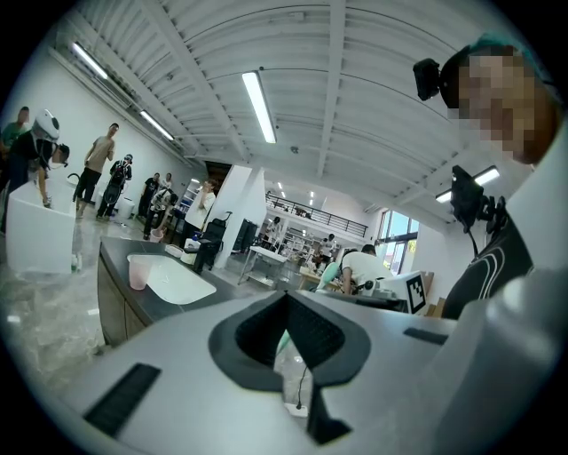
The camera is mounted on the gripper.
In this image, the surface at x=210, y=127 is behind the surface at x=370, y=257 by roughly 1.1 meters.
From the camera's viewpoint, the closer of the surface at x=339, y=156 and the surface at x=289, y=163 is the surface at x=339, y=156.
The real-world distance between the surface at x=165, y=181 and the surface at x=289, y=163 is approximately 4.1 meters.
